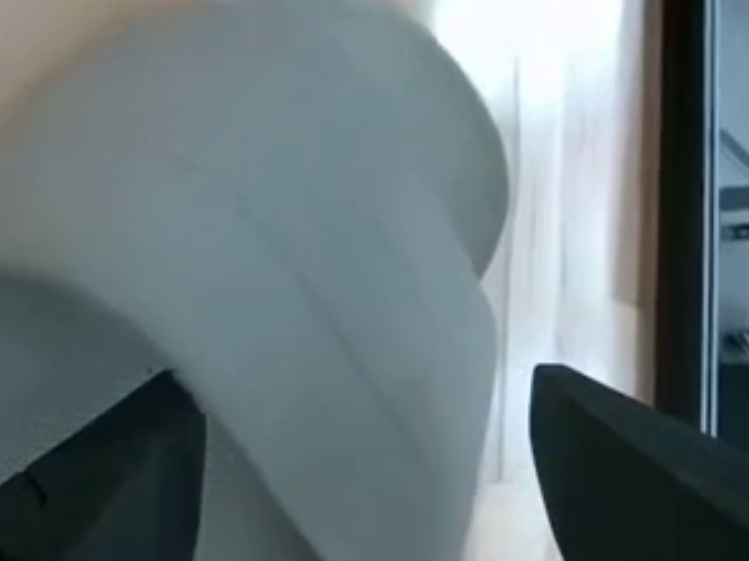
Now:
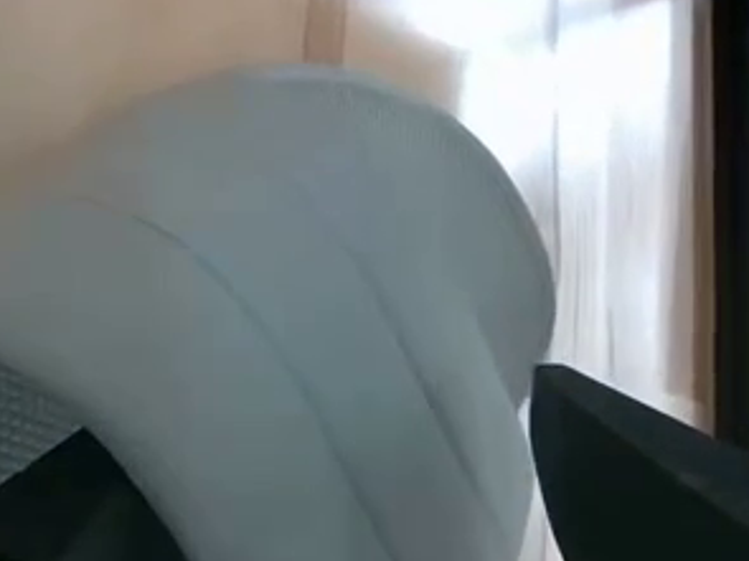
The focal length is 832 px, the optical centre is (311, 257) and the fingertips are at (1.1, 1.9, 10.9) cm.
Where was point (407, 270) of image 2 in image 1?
[391, 179]
